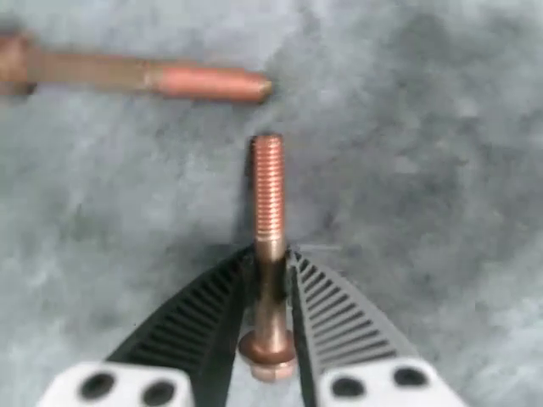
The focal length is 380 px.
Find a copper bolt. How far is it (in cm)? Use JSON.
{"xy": [266, 347], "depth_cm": 12.5}
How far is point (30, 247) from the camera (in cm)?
12.8
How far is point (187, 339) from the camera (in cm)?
9.2
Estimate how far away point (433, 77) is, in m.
0.108
